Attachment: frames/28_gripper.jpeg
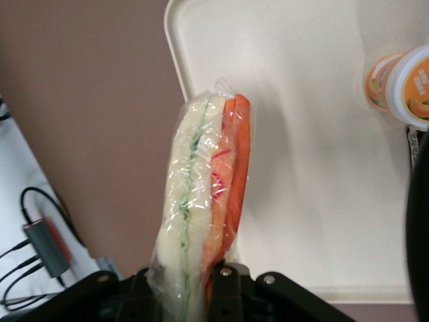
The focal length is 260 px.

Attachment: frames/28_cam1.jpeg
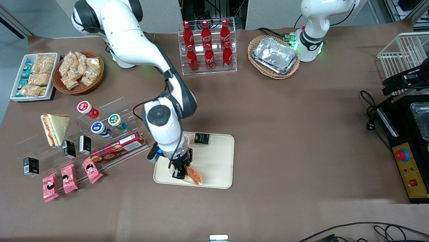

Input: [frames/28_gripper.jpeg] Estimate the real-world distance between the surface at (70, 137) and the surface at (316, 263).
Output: 35.8 centimetres
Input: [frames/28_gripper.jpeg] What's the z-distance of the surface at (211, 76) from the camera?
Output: 27.4 centimetres
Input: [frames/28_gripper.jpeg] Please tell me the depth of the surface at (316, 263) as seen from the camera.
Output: 31.0 centimetres
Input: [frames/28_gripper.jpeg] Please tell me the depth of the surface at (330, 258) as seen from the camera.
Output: 30.3 centimetres
